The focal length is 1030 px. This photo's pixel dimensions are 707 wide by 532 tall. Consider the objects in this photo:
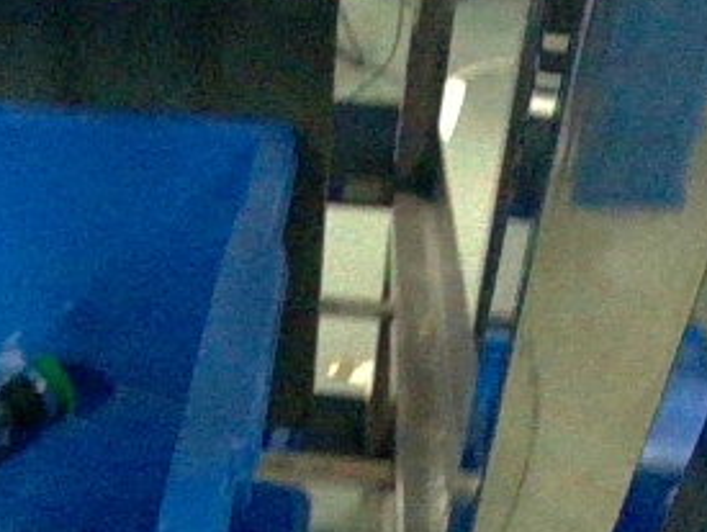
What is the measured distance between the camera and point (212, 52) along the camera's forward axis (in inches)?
19.15

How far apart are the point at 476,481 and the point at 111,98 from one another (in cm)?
29.0

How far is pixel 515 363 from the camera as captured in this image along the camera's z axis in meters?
0.257

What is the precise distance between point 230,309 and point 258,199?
0.084 metres

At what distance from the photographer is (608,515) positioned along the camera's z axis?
0.285m

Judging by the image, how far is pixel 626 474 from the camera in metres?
0.276

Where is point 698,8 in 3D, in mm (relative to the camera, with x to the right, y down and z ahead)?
(63, -48, 208)

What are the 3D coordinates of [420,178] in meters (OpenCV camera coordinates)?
(0.056, -0.075, 0.927)

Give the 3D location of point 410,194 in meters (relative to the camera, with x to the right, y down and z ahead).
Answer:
(0.047, -0.061, 0.916)

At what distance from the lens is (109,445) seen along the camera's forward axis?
0.528 metres

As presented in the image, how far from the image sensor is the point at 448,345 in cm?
75.3

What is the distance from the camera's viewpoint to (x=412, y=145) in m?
0.940

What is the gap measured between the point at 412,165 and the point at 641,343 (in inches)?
27.30

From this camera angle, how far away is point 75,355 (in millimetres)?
551

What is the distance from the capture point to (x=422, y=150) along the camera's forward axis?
0.940 m

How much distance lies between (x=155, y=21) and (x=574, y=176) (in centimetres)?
30.1

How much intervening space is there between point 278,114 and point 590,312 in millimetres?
277
